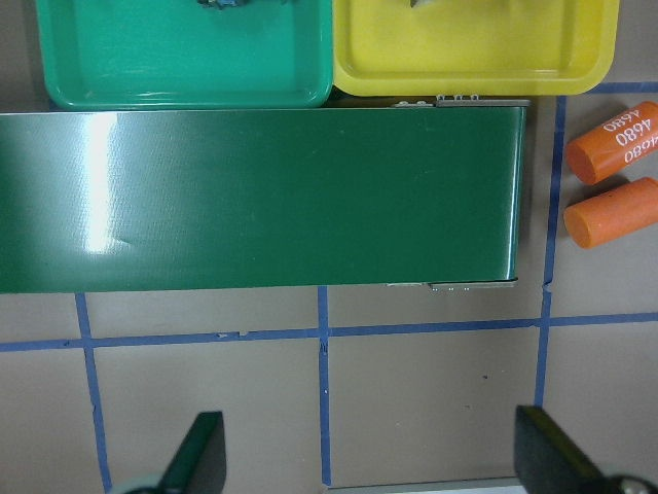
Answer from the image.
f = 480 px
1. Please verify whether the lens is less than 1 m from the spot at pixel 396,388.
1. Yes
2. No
1. Yes
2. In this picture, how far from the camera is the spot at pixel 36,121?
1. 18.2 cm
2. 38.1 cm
2. 38.1 cm
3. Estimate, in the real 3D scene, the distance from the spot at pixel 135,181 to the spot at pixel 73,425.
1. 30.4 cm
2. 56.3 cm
1. 30.4 cm
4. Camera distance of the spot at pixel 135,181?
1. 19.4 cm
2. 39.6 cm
2. 39.6 cm
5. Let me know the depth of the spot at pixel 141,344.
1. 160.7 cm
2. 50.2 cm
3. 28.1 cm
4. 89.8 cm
2. 50.2 cm
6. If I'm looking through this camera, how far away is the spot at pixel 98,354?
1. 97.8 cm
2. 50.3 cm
2. 50.3 cm
